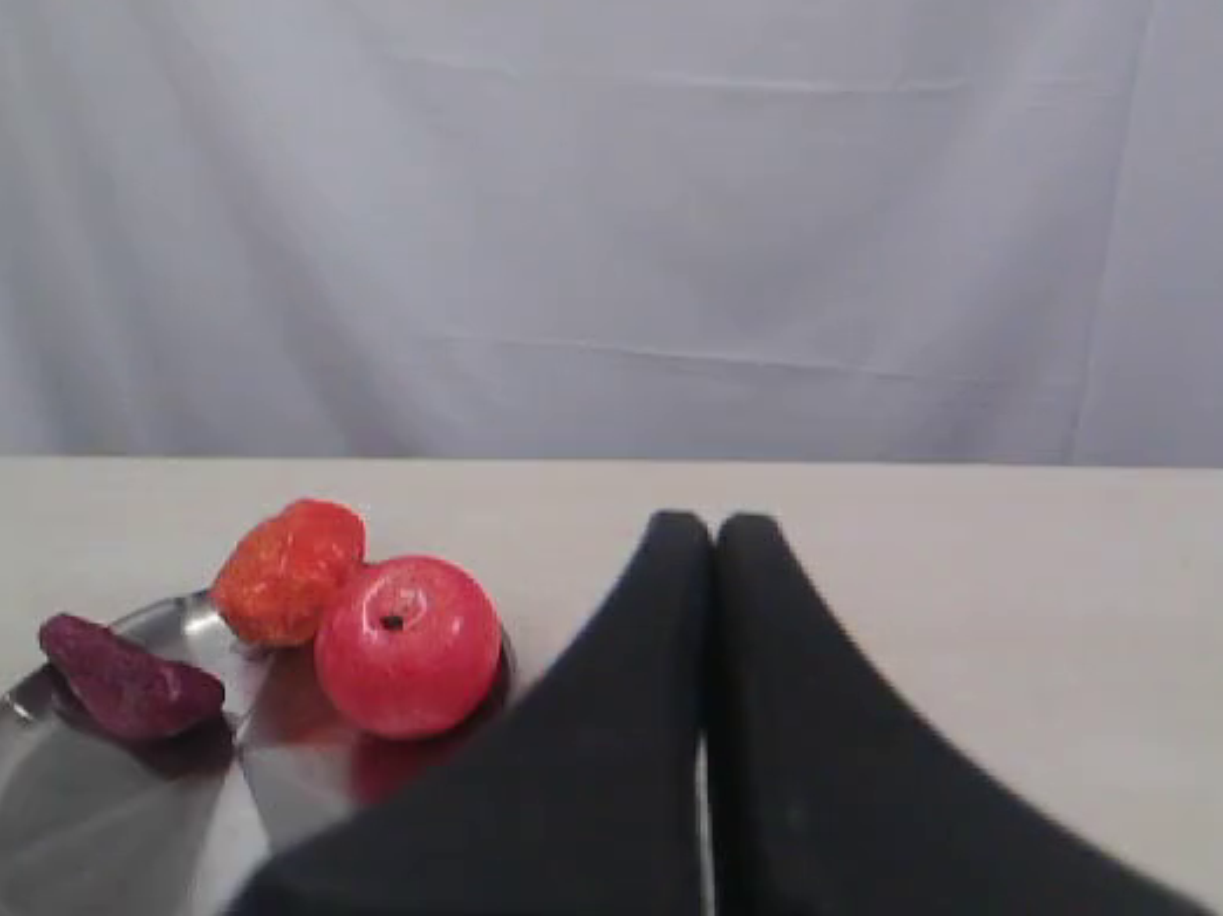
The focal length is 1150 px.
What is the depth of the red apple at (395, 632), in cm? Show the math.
Real span: about 8.1 cm
Edge pixels: (346, 583), (472, 709)
Span in the image = sqrt((472 - 346)^2 + (709 - 583)^2) = 178 px
Depth = focal length * real span / span in the image = 1150 * 8.1 / 178 = 52.3 cm
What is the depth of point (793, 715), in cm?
7.8
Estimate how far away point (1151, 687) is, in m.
0.532
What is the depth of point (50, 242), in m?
1.079
